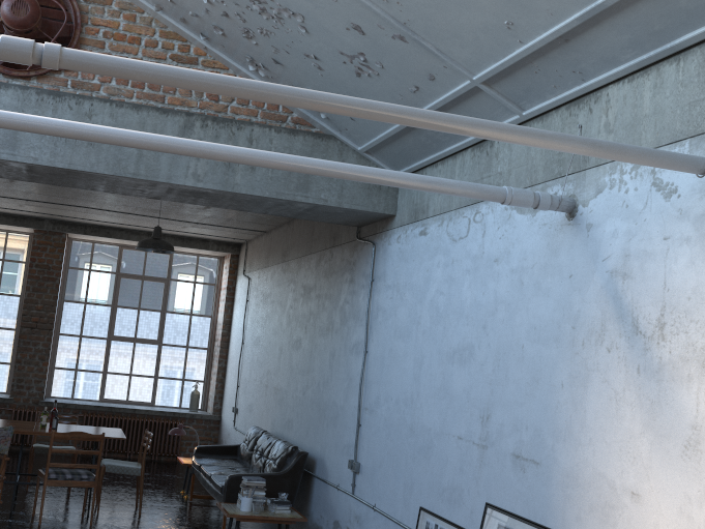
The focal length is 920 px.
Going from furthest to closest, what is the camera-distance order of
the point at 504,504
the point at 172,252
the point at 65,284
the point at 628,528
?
the point at 65,284 → the point at 172,252 → the point at 504,504 → the point at 628,528

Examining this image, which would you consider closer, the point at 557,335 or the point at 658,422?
the point at 658,422

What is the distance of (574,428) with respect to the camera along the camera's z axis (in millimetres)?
5326

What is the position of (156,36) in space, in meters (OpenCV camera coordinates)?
(-1.78, -2.07, 8.17)

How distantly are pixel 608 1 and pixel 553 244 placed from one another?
5.41 feet

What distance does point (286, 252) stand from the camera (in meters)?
12.9

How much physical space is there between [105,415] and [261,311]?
3803mm

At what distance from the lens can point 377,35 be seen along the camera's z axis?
6.32 m

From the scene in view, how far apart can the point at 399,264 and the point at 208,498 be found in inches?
213

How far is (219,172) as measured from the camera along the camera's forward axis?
26.8 ft

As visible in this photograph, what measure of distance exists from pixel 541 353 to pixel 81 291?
12.3m

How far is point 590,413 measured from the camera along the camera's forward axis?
5178 mm

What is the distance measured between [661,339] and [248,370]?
10.3 m

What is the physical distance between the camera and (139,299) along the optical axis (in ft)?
55.0

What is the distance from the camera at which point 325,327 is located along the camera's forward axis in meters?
10.5

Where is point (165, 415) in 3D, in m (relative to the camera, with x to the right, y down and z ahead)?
(-3.25, 2.62, 15.95)

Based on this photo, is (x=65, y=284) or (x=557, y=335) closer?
(x=557, y=335)

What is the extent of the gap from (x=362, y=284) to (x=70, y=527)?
4042 millimetres

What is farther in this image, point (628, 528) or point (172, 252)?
point (172, 252)

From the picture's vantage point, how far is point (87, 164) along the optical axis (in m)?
7.81

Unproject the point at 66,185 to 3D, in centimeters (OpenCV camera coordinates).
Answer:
(-276, -76, 871)

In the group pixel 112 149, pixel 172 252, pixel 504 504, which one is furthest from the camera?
pixel 172 252

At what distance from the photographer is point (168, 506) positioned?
11584 mm
